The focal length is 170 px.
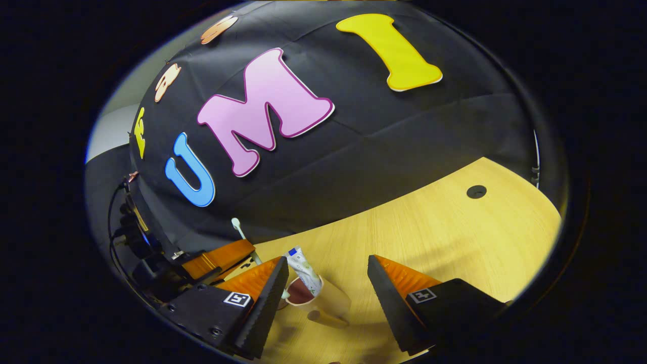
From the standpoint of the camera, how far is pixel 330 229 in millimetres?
550

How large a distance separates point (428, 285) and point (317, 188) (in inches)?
16.70

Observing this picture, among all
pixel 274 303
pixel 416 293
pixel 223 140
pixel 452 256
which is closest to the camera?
pixel 416 293

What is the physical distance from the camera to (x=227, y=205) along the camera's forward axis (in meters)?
0.58

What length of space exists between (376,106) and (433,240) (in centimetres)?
35.5

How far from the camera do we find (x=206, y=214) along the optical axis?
2.166 feet

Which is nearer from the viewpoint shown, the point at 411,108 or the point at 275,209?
the point at 411,108

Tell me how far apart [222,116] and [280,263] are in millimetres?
492

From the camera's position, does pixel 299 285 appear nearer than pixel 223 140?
Yes

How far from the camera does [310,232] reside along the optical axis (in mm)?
621

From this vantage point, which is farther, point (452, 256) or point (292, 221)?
point (292, 221)

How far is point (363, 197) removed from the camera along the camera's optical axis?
18.97 inches

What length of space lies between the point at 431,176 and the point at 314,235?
46.4cm

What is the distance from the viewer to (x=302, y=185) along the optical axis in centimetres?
48.2

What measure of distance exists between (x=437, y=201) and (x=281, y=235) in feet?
2.05

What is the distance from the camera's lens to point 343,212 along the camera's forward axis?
0.53m

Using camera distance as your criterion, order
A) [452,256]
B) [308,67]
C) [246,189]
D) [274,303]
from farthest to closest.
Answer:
[246,189]
[308,67]
[452,256]
[274,303]

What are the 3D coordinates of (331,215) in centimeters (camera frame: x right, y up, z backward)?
(2.5, -11.5, -54.7)

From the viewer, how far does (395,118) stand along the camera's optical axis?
1.093 ft

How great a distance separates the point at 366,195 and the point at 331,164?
0.503 ft

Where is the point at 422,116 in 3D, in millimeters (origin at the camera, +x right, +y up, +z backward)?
(245, 198, -313)

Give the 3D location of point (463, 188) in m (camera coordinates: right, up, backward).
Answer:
(0.350, -0.006, -0.295)

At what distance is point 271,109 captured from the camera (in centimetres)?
36.3
